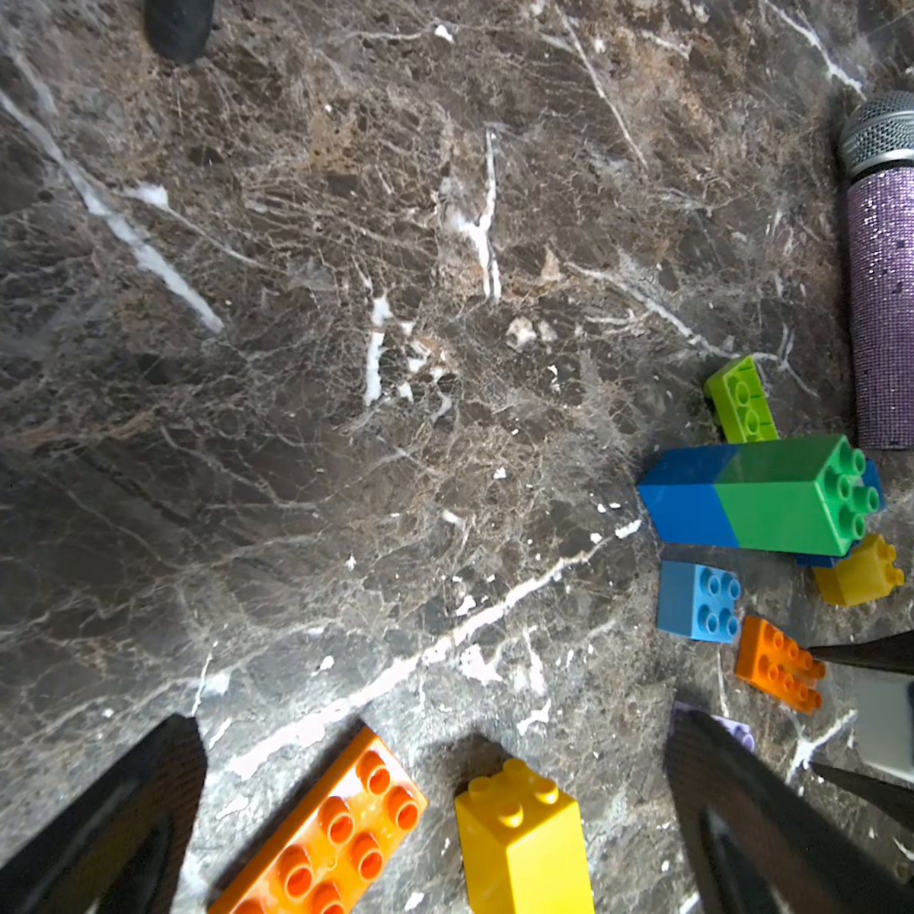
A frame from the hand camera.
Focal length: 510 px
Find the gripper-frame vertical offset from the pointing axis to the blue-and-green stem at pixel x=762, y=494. The up/down move of the end effector in its own frame that lines it up with the blue-and-green stem at pixel x=762, y=494 is 0.021 m down.
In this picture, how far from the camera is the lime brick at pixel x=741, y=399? Looks like 0.286 m.
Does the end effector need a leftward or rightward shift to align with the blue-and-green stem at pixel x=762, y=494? Pretty sure it's right.
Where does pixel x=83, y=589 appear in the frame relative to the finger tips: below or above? Pixel x=83, y=589 appears above the finger tips in the frame.
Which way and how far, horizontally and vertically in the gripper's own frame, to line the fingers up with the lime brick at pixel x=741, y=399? The in-plane displacement from the gripper axis to the lime brick at pixel x=741, y=399 amounts to 0.176 m right and 0.021 m down.
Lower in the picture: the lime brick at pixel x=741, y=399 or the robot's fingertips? In the picture, the robot's fingertips appear lower than the lime brick at pixel x=741, y=399.
